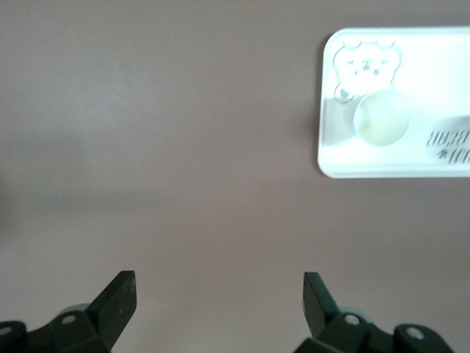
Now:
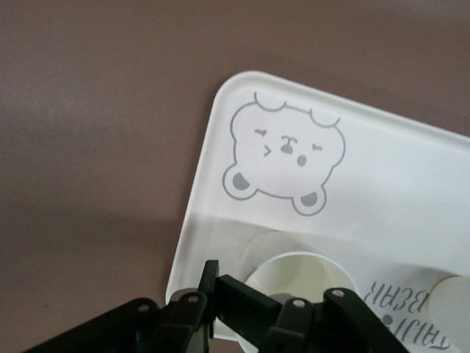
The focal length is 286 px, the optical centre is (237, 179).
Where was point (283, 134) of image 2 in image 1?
[363, 60]
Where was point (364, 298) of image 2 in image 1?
[427, 143]
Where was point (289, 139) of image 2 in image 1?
[367, 61]
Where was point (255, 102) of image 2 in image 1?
[344, 46]
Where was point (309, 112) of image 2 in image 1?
[376, 42]
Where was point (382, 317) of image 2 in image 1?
[440, 151]
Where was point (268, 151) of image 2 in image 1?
[356, 71]
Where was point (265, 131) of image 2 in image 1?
[352, 61]
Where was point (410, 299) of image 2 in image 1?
[457, 137]
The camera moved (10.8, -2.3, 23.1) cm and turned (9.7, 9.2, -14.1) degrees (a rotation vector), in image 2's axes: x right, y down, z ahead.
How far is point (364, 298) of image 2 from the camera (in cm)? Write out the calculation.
Same point in image 1: (427, 143)
Lens distortion: small
Without the rotation = (427, 143) rotated by (-9.7, -9.2, 14.1) degrees = (365, 230)
Disparity in y = 230 - 298 = -68 px
Pixels from centre = 230 - 179 = 51 px
Depth = (focal length · move down - pixels from centre · move ahead) / disparity = (286 · (-2.3) - 51 · 23.1) / (-68) = (-657.8 - 1178.1) / (-68) = -1835.9 / (-68) = 27.0 cm
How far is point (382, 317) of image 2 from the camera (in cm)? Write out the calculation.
Same point in image 1: (440, 151)
Lens distortion: small
Without the rotation = (440, 151) rotated by (-9.7, -9.2, 14.1) degrees = (375, 240)
Disparity in y = 240 - 317 = -77 px
Pixels from centre = 240 - 179 = 61 px
Depth = (focal length · move down - pixels from centre · move ahead) / disparity = (286 · (-2.3) - 61 · 23.1) / (-77) = (-657.8 - 1409.1) / (-77) = -2066.9 / (-77) = 26.8 cm
